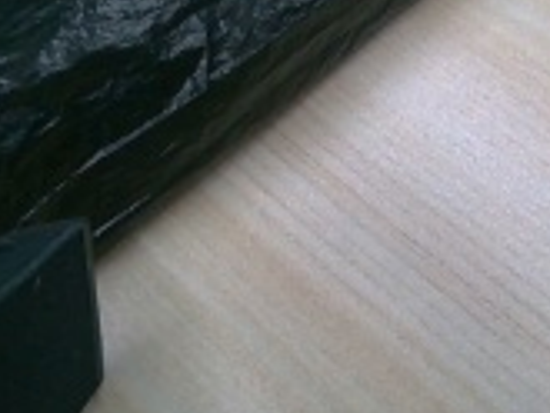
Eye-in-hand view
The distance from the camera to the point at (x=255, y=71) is 0.116m.
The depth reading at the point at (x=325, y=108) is 0.124m.
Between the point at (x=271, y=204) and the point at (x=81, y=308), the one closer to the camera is the point at (x=81, y=308).
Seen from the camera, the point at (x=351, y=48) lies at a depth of 0.128m.
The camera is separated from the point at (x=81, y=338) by 0.085m.
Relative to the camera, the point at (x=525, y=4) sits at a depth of 0.126m.
